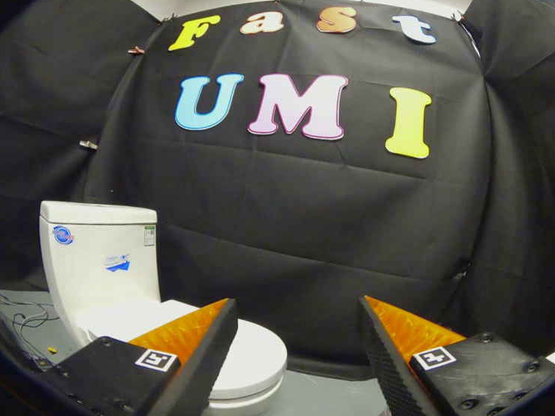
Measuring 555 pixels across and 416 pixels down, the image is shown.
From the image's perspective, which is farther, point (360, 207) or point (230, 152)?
point (230, 152)

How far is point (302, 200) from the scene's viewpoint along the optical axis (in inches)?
31.28

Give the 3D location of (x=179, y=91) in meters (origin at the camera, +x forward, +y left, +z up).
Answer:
(1.005, 0.491, 0.639)

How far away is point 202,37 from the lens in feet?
3.372

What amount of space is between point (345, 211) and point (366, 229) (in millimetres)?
94

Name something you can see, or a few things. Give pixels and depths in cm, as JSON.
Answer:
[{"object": "toilet", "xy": [113, 286], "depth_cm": 47.9}]

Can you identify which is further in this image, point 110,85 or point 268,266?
point 110,85

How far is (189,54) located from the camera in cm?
103.1

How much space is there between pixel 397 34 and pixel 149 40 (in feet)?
5.052

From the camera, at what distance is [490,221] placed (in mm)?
577

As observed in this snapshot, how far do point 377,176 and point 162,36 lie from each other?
171.1 centimetres

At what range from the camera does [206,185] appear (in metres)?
0.901

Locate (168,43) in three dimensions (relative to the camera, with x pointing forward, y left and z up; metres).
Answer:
(1.100, 0.731, 1.173)

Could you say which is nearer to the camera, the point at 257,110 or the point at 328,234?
the point at 328,234

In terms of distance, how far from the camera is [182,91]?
1.001 meters

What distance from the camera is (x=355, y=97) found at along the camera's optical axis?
0.769 m

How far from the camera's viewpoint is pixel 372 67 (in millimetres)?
756

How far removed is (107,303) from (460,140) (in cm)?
119.3
